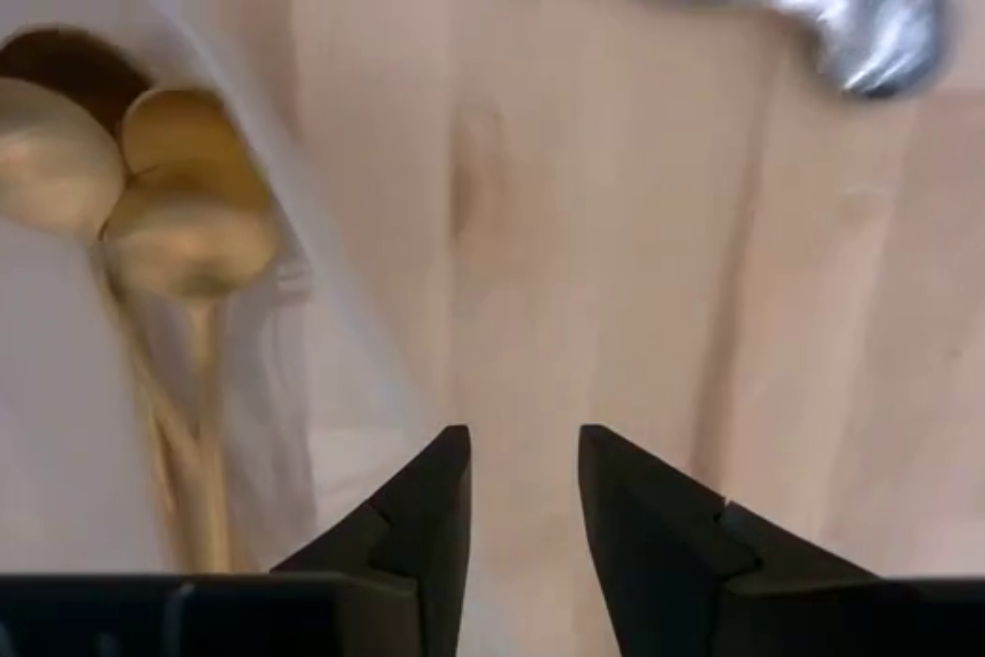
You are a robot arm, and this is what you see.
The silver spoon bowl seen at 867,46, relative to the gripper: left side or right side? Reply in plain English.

To grasp the silver spoon bowl seen at 867,46, the jaws have to slide right.

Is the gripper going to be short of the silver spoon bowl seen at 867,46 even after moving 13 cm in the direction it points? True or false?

False.

